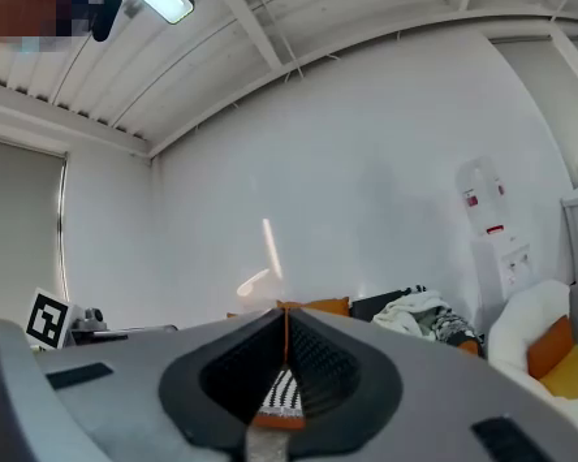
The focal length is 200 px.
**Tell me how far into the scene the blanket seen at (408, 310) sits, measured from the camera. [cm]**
96.3 cm

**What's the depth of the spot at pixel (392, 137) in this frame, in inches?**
50.0 in

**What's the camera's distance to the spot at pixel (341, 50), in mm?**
1386 mm

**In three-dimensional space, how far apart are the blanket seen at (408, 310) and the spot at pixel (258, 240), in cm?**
119.1 cm

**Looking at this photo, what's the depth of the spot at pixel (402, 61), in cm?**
119.6 cm

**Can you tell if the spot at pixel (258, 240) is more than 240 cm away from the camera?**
no

